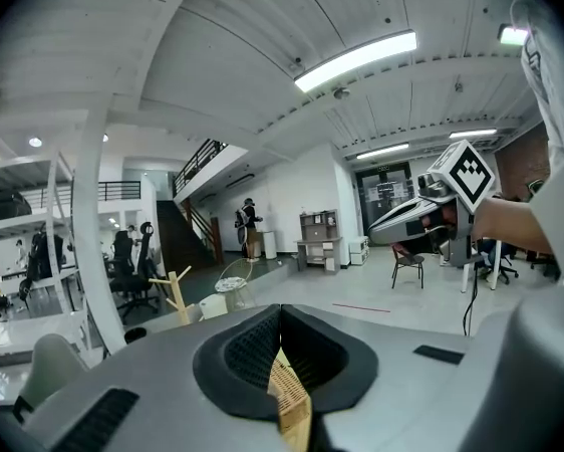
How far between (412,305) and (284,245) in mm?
3120

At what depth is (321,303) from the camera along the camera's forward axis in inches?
77.04

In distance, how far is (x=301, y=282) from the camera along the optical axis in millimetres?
2820

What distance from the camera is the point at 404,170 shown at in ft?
13.542

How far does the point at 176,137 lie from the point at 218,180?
10.402 feet

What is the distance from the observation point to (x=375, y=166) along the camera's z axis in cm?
455.9

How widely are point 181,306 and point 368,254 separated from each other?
4320 mm

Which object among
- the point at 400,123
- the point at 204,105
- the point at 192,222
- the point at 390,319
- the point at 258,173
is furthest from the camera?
the point at 192,222

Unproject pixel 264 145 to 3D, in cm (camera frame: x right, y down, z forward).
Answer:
(-33.8, -158.0, 276.0)

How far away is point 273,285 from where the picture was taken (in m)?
2.808

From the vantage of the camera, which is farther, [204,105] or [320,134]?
[320,134]

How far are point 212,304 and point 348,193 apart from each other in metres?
3.871

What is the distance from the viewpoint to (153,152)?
4.725m

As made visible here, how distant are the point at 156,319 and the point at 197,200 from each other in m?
5.066

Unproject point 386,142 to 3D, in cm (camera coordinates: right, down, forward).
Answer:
(245.7, -196.6, 290.6)

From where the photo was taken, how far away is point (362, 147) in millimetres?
3280

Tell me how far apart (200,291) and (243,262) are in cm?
161.4

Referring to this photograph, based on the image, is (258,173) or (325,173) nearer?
(325,173)

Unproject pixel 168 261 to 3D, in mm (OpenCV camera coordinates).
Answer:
(-2625, 822, 2973)

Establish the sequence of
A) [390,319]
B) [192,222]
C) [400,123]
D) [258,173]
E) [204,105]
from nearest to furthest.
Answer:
[390,319]
[204,105]
[400,123]
[258,173]
[192,222]

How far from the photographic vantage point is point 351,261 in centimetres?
331.9

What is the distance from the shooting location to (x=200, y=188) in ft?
14.437
